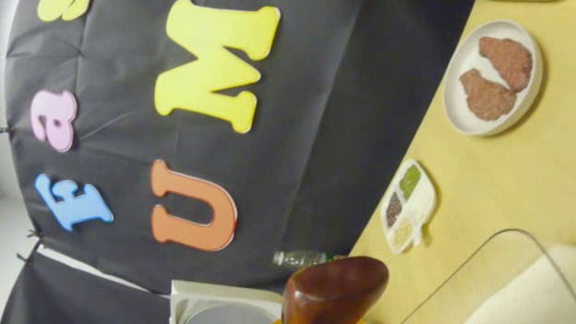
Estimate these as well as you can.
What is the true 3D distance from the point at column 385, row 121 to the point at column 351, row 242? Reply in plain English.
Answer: Taking depth into account, the point at column 385, row 121 and the point at column 351, row 242 are 40.9 cm apart.
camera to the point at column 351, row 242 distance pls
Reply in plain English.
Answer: The image puts the point at column 351, row 242 at a depth of 81.6 cm.
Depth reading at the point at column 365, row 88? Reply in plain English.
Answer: The scene depth at the point at column 365, row 88 is 64.0 cm.
